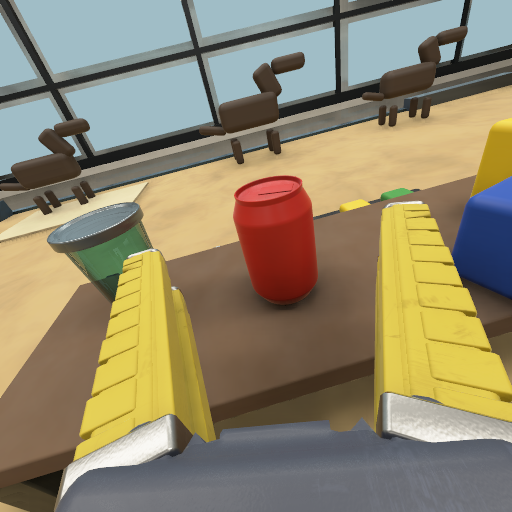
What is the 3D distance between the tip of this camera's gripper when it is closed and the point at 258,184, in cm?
7.6

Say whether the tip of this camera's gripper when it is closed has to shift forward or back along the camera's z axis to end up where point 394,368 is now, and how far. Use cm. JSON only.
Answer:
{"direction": "back", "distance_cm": 8.8}

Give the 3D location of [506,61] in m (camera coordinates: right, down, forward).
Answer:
(3.004, -2.332, 2.893)

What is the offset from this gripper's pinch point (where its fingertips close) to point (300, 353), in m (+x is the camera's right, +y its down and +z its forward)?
(0.022, 0.066, 0.020)

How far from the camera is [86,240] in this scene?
17.3 centimetres

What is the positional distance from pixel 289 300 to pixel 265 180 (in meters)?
0.099

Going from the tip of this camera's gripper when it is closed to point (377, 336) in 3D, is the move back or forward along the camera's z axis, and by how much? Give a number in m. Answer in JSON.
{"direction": "back", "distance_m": 0.048}

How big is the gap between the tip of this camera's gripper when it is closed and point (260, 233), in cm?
2.4

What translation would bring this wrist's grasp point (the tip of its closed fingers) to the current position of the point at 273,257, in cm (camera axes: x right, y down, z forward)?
(0.3, 0.0, 2.5)

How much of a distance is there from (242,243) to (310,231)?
5.1 centimetres

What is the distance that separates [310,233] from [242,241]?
0.050 meters

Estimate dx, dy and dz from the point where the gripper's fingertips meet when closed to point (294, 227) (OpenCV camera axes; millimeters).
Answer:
(17, -20, 15)

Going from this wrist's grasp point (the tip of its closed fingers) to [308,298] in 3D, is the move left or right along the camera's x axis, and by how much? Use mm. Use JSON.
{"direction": "right", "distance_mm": 36}

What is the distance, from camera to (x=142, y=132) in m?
2.645

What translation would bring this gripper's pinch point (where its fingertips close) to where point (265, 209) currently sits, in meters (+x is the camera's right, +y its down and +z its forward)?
(-0.003, -0.031, 0.010)

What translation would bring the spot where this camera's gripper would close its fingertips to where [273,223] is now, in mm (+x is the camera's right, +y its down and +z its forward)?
(2, -22, 11)

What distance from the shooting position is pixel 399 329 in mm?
66

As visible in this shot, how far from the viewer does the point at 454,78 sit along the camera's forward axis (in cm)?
288.8

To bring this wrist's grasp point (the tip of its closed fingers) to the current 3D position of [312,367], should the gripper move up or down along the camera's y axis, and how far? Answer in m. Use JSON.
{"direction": "down", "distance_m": 0.071}

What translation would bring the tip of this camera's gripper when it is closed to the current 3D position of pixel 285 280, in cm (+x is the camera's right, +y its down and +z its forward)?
(1.3, 1.8, 3.7)
